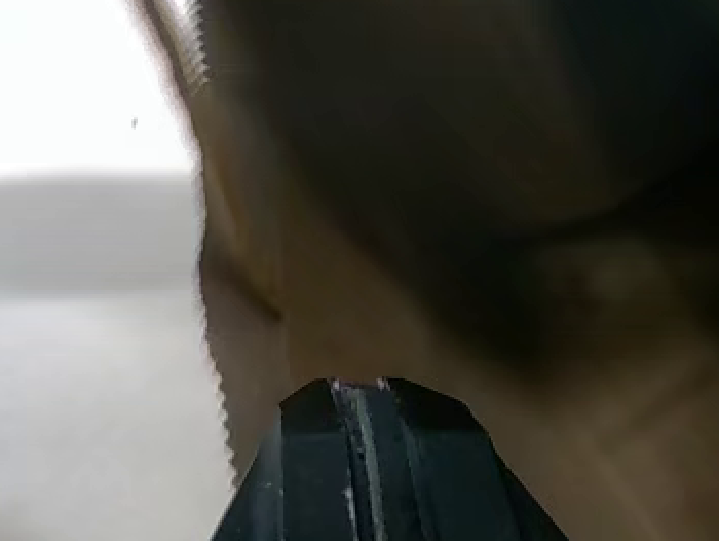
Estimate the camera's range to point 442,433. Use a full sentence. -> Point 442,433 is at a depth of 74 millimeters.
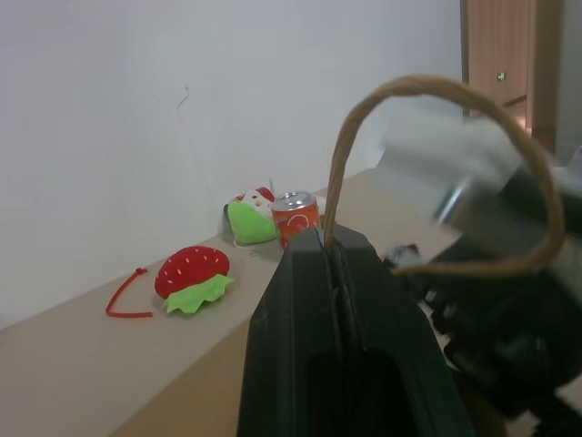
Estimate the camera's range to point 119,267. Use a full sentence. -> Point 119,267 is at a depth of 539 millimeters.
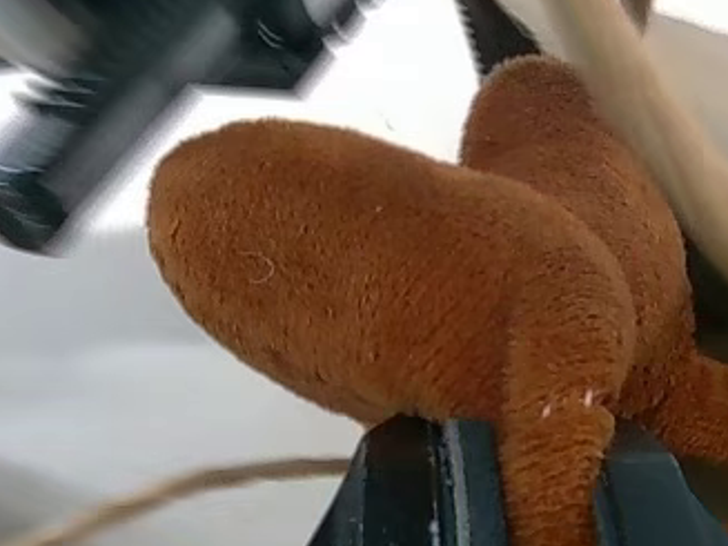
Estimate the camera's range to point 513,415. Use a full sentence. -> Point 513,415 is at a depth of 73 millimeters.
